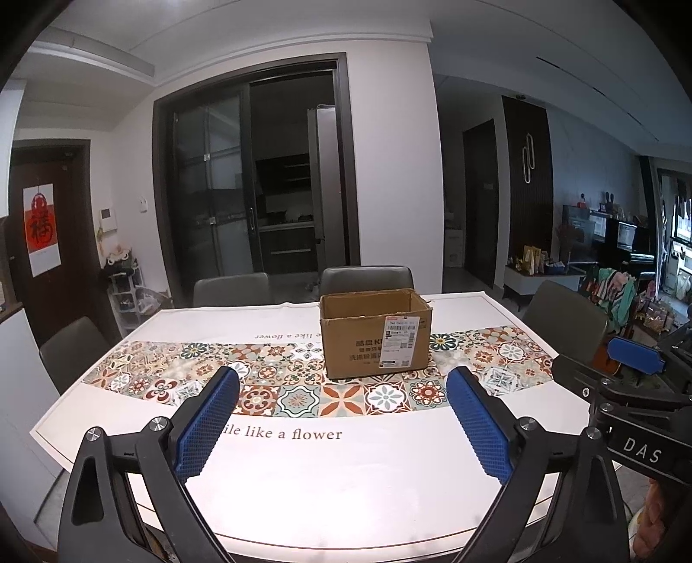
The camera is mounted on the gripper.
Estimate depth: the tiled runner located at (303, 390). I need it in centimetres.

Approximately 54 cm.

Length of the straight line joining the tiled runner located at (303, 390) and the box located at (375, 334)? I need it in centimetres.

It comes to 20 cm.

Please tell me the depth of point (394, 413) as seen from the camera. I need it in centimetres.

It's 46 cm away.

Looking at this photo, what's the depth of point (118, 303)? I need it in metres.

I'd estimate 1.65 m.

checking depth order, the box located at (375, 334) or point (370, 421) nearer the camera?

Point (370, 421), I think.

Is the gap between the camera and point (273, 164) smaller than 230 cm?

no

